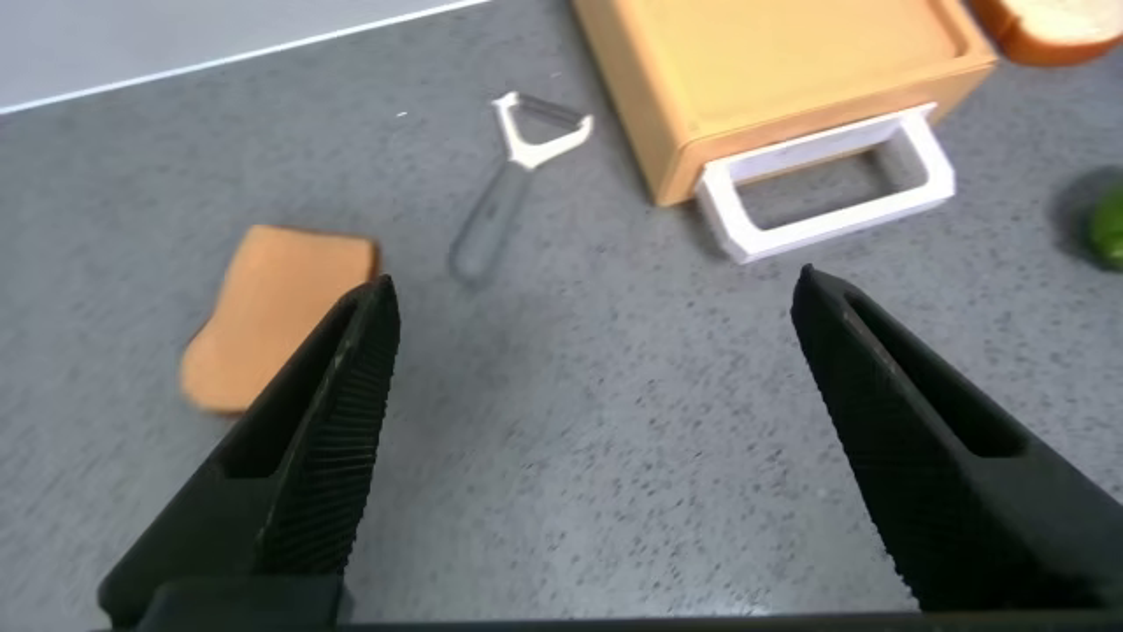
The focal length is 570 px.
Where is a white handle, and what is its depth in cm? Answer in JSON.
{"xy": [899, 130], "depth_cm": 34.9}
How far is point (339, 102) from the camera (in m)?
0.40
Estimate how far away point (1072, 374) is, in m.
0.34
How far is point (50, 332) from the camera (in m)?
0.34
